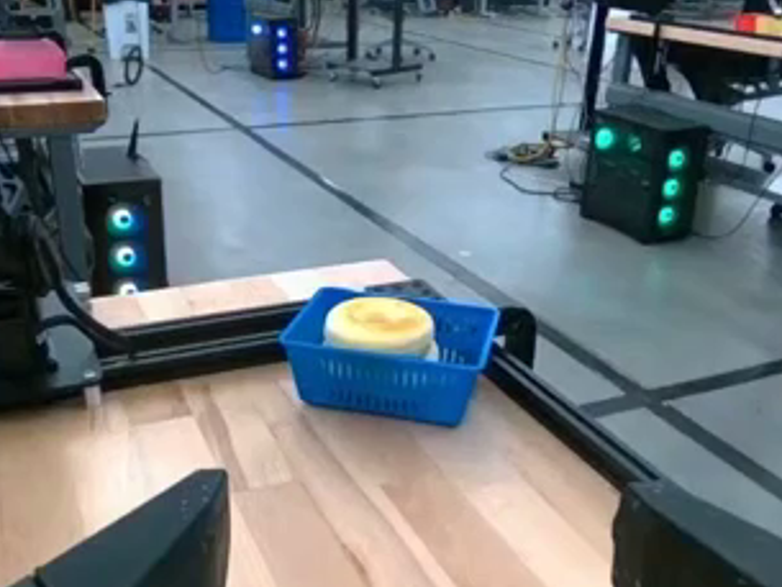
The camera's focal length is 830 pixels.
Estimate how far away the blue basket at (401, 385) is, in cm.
61.9
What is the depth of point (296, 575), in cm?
48.1
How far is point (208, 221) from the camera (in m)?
3.567
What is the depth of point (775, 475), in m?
2.037
